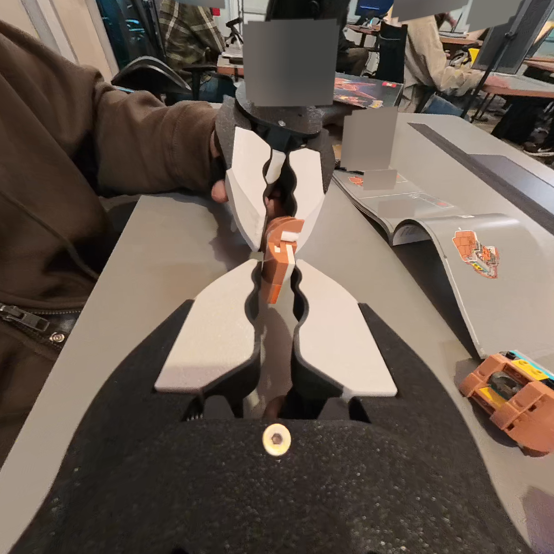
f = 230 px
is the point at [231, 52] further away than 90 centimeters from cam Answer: yes
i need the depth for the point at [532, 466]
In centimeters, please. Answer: Estimated at 15.2 centimeters.
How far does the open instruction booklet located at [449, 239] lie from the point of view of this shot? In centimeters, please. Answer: Its depth is about 22.8 centimeters.
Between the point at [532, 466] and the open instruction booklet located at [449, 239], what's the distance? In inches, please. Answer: roughly 7.0 inches
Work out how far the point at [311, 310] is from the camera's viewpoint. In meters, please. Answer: About 0.091 meters.
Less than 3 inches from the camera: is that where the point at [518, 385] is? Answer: no
